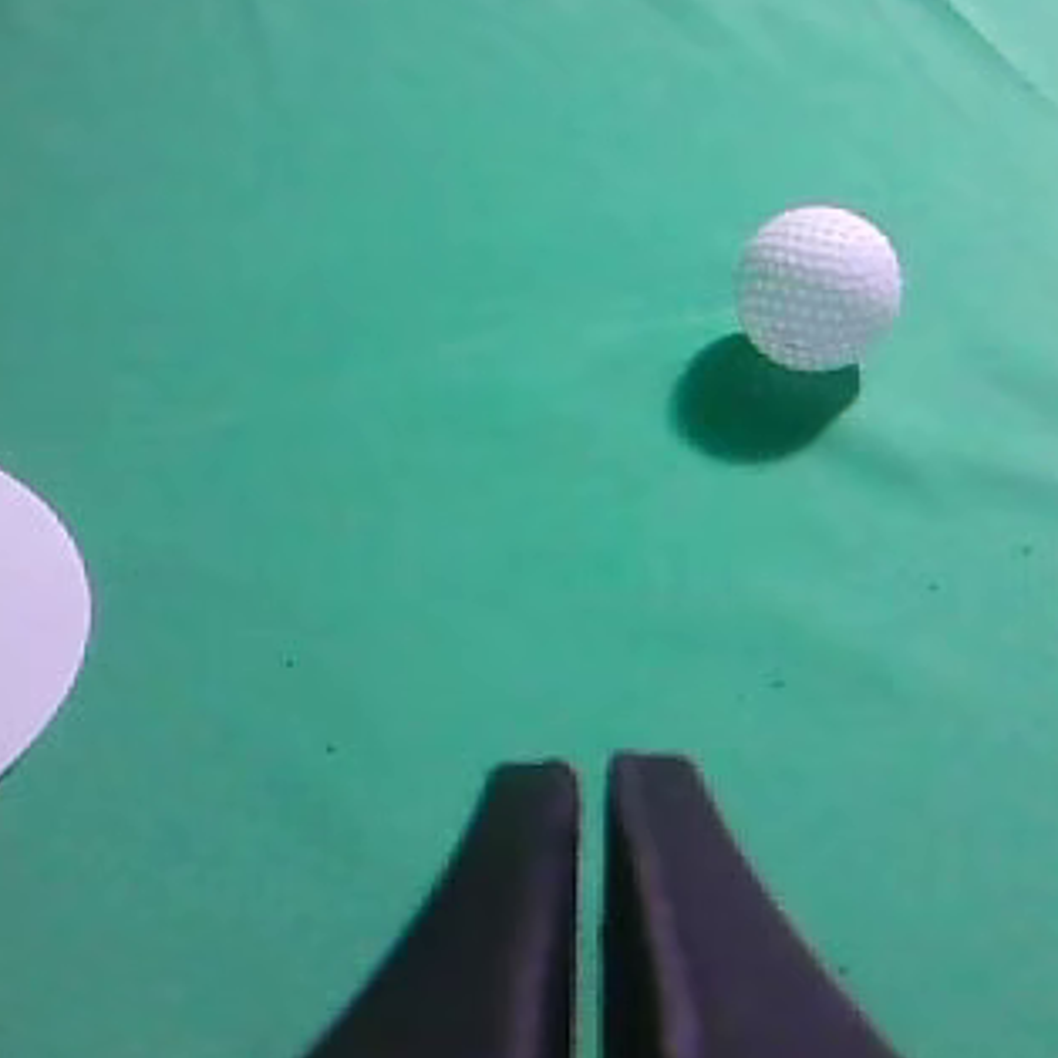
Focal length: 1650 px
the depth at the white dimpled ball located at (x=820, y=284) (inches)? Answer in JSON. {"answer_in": 15.0}
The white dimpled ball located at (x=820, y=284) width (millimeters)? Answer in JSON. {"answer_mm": 38}
